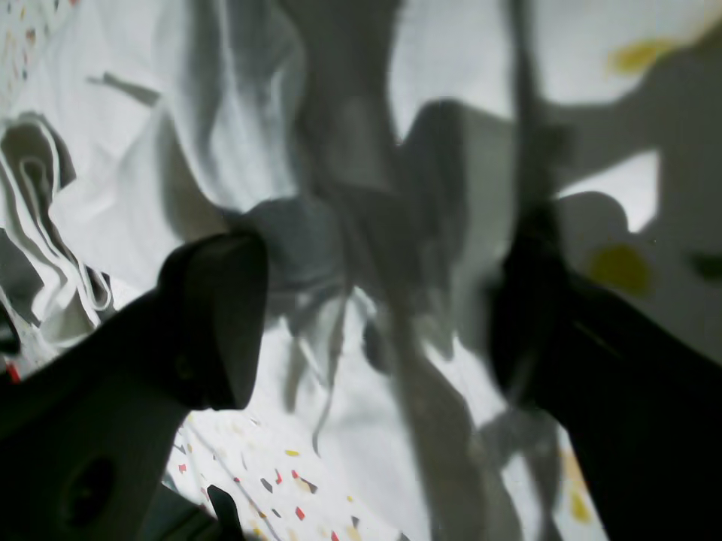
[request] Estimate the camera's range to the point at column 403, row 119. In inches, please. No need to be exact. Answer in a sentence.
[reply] The z-distance from the camera to the point at column 403, row 119 is 4 in.
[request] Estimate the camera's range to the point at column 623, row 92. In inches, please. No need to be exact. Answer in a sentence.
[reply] The z-distance from the camera to the point at column 623, row 92 is 4 in.
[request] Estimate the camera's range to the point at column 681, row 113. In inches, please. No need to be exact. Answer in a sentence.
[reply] The z-distance from the camera to the point at column 681, row 113 is 4 in.
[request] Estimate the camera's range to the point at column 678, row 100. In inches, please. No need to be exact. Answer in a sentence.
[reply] The z-distance from the camera to the point at column 678, row 100 is 4 in.
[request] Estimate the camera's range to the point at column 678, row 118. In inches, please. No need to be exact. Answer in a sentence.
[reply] The z-distance from the camera to the point at column 678, row 118 is 4 in.
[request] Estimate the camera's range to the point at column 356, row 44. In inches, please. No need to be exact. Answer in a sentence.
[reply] The z-distance from the camera to the point at column 356, row 44 is 4 in.
